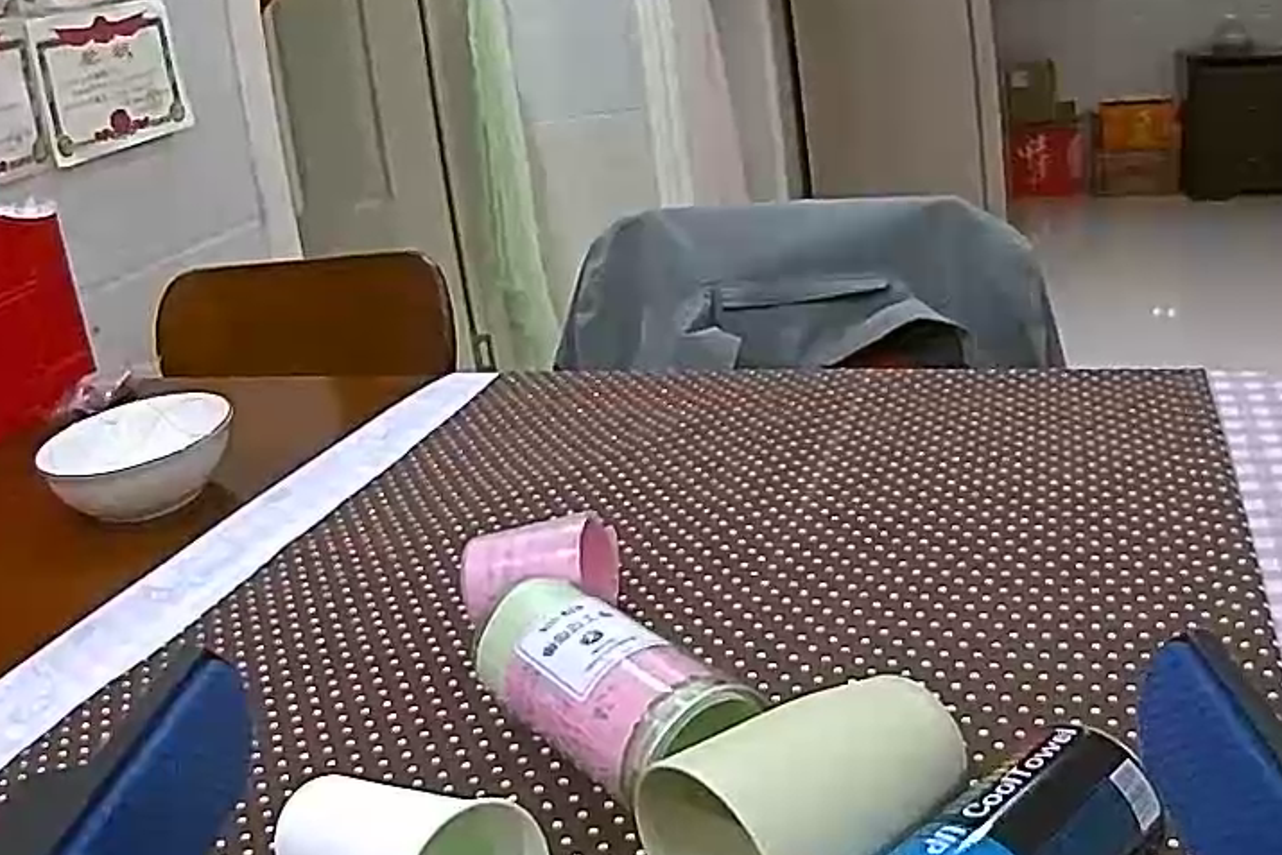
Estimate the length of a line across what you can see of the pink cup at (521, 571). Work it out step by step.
Actual size ≈ 8.2 cm
Edge pixels: (463, 584), (618, 552)
Size in pixels = √((618 − 463)² + (584 − 552)²) = 158 px
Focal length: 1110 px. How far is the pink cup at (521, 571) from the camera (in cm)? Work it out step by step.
Depth = focal length × actual size / size in pixels = 1110 × 8.2 / 158 = 57.6 cm
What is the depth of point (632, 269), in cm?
119.6
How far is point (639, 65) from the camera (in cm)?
256.3
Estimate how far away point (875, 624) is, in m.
0.54
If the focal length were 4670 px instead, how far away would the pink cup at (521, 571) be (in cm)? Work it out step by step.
Depth = focal length × actual size / size in pixels = 4670 × 8.2 / 158 = 242.4 cm
